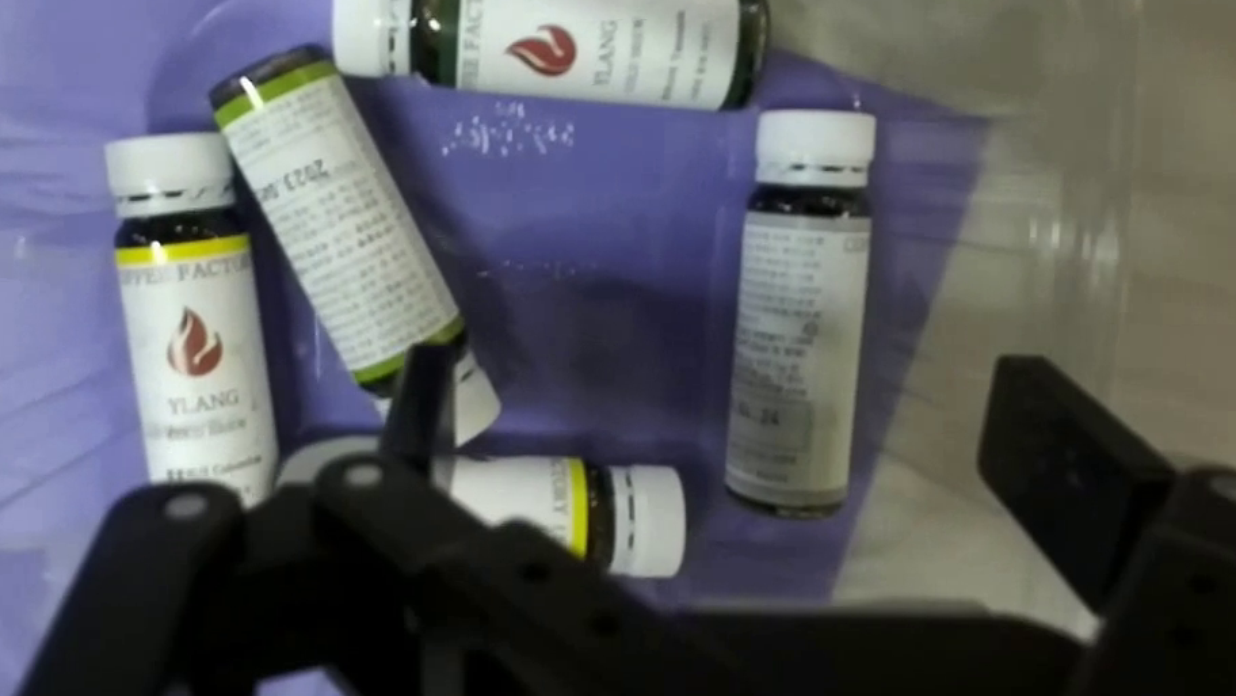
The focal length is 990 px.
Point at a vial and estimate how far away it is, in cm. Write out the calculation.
Location: (483, 23)
Endpoints: (332, 10), (765, 52)
Size in pixels = √((765 - 332)² + (52 - 10)²) = 435 px
Actual size ≈ 8.0 cm
Depth = focal length · actual size / size in pixels = 990 · 8.0 / 435 = 18.2 cm
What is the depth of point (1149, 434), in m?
0.226
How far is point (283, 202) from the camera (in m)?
0.183
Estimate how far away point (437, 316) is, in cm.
19.2
